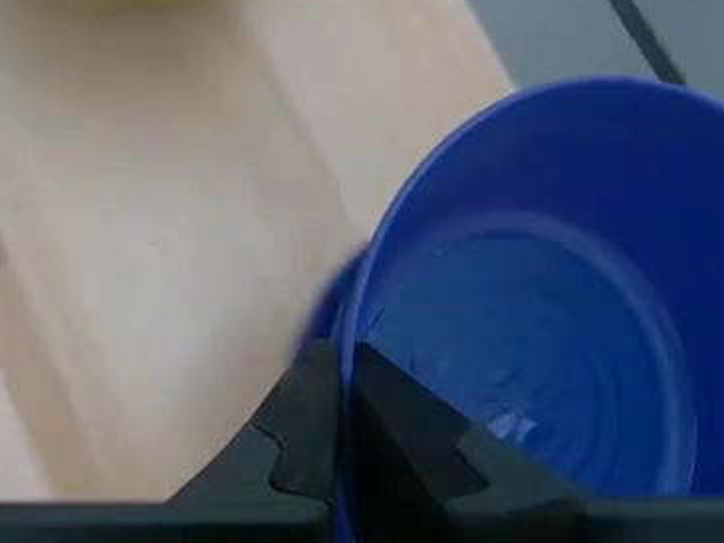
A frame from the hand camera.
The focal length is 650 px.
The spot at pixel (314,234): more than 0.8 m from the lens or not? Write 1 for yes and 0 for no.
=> 0
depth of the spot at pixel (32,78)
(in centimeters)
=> 32.7
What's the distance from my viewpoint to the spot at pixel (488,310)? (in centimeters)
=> 15.3
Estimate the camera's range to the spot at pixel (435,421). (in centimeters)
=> 7.8
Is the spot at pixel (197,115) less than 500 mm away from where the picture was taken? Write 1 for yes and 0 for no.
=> 1
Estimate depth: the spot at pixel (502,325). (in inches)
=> 6.1
